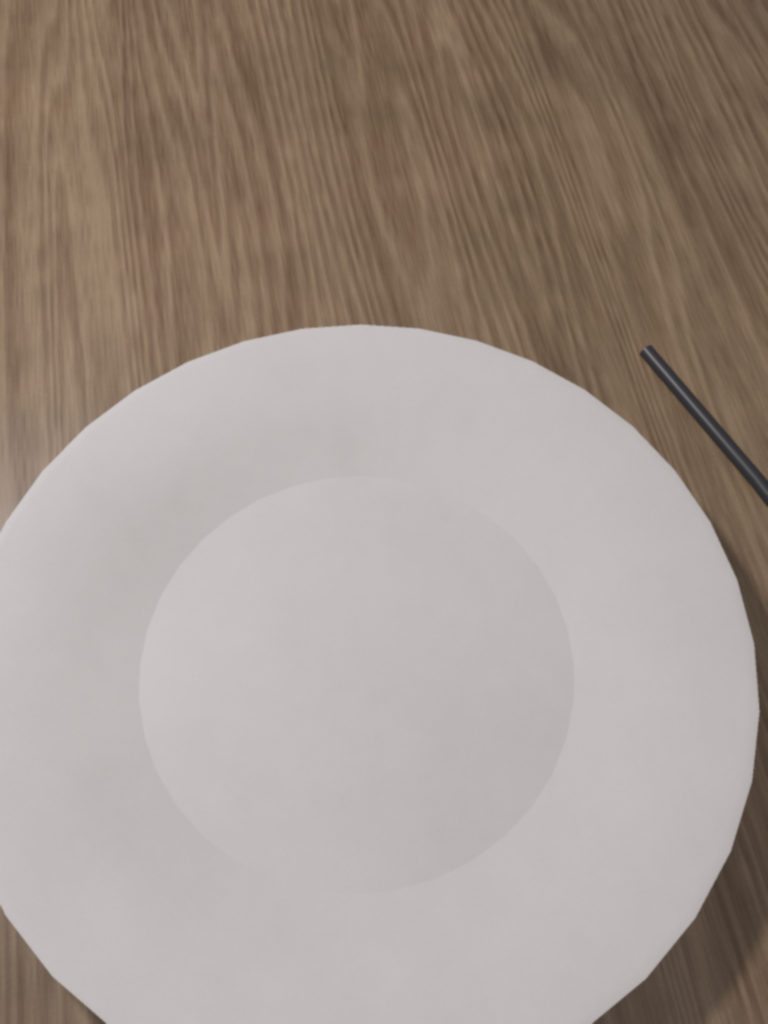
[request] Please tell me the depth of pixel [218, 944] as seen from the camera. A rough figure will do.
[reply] approx. 28 centimetres
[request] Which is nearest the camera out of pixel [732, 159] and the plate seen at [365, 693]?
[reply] the plate seen at [365, 693]
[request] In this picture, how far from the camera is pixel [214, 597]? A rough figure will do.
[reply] approx. 34 centimetres
